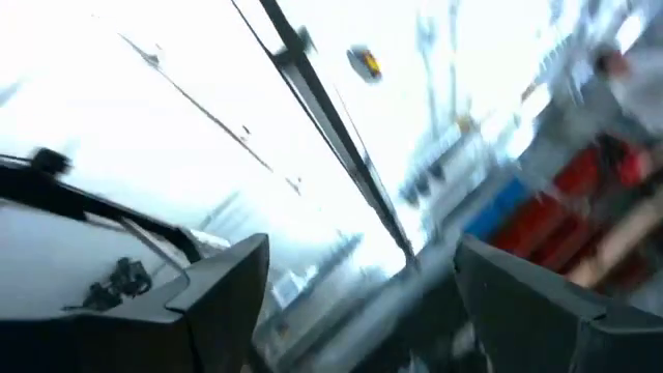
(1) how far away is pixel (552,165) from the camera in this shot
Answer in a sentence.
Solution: Seen from the camera, pixel (552,165) lies at a depth of 318.0 cm.
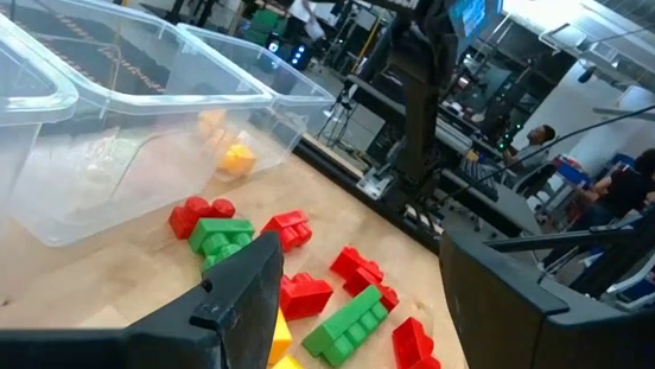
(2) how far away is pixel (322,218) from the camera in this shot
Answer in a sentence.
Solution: Seen from the camera, pixel (322,218) lies at a depth of 61.1 cm.
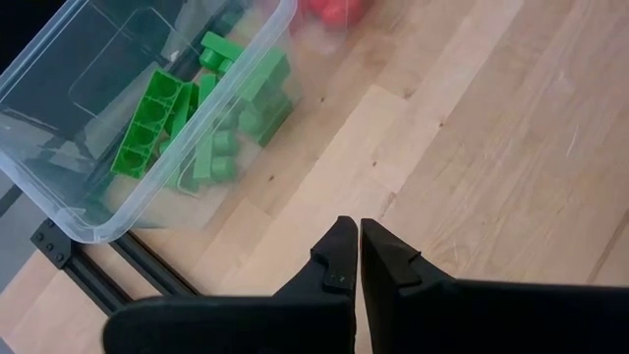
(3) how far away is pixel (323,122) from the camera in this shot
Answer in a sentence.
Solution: Seen from the camera, pixel (323,122) lies at a depth of 37.6 cm.
